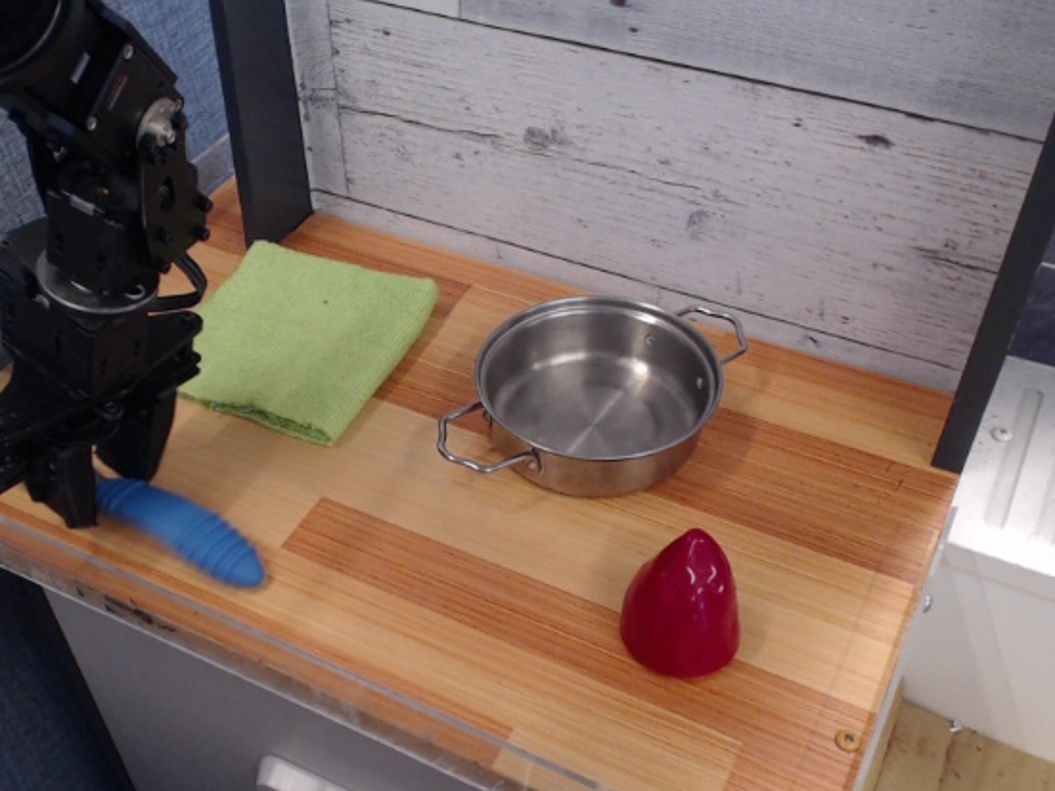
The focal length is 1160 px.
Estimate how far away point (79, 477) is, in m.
0.43
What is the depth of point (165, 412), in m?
0.46
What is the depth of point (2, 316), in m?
0.42
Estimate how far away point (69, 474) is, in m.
0.42
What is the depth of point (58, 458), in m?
0.42
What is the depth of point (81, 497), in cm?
44.2
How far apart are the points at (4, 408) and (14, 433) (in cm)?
1.2
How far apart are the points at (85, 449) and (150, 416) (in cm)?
3.5
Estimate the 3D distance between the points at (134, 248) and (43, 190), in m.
0.03
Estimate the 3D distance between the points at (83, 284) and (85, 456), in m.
0.07
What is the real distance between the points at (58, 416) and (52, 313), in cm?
3.6
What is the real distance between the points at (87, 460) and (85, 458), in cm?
0.2
